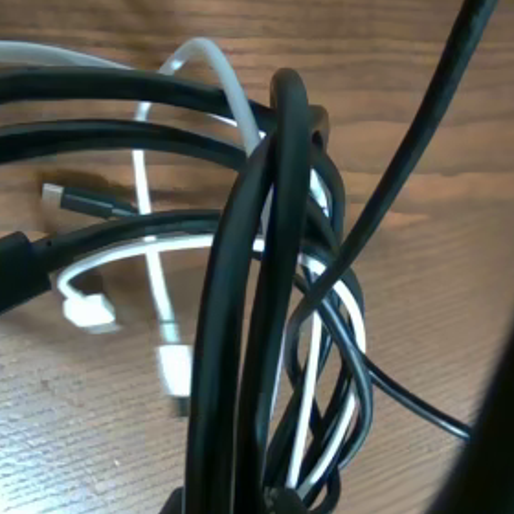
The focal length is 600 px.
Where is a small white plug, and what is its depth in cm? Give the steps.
Position in the image: (89, 311)
Edge pixels: (65, 317), (113, 311)
Span in the image = √((113 - 65)² + (317 - 311)²) = 48 px
Real span ≈ 1.8 cm
Distance = focal length · real span / span in the image = 600 · 1.8 / 48 = 22.5 cm
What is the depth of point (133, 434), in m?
0.245
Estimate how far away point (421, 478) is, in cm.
33.9
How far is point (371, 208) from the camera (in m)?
0.273
